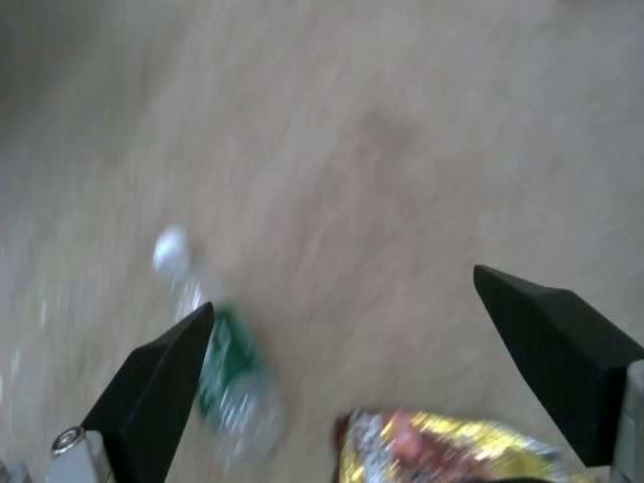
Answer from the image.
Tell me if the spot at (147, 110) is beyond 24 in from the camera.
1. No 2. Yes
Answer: 1. No
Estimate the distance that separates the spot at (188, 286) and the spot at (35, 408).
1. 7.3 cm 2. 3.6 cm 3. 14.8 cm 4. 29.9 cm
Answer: 3. 14.8 cm
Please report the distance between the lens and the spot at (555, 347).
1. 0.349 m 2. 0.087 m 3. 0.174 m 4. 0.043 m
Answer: 2. 0.087 m
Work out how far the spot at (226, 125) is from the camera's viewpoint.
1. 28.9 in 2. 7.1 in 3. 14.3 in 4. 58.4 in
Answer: 3. 14.3 in
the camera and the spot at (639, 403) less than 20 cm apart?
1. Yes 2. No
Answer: 1. Yes
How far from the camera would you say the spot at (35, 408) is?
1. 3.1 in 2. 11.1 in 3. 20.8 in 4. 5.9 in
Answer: 2. 11.1 in
